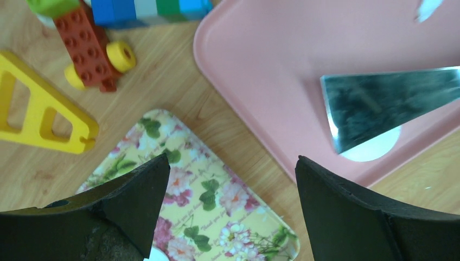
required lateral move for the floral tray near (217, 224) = left
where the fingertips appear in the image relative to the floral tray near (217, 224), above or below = above
